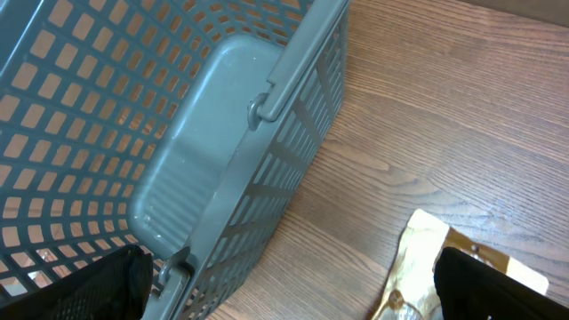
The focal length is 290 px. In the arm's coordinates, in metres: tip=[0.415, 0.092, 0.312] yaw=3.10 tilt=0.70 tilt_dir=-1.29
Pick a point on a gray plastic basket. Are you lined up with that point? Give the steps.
Gray plastic basket: at (171, 99)
Where the gripper would land if lowered vertically: (344, 230)
Error right in the image ≈ -0.249 m
Error up in the image ≈ 0.193 m
Image right, in the arm's axes = (cos(yaw), sin(yaw)) = (cos(3.10), sin(3.10)) = (-0.999, 0.042)
Image up, in the arm's axes = (-sin(yaw), cos(yaw)) = (-0.042, -0.999)
Move = error right · image right + error up · image up = -0.249 · (-0.999, 0.042) + 0.193 · (-0.042, -0.999) = (0.241, -0.203) m
New position = tip + move = (0.415, 0.092) + (0.241, -0.203) = (0.656, -0.111) m
Distance to move = √(0.241² + (-0.203)²) = 0.315 m
Lined up (within 0.02 m)? 0.315 ≥ 0.02, so no
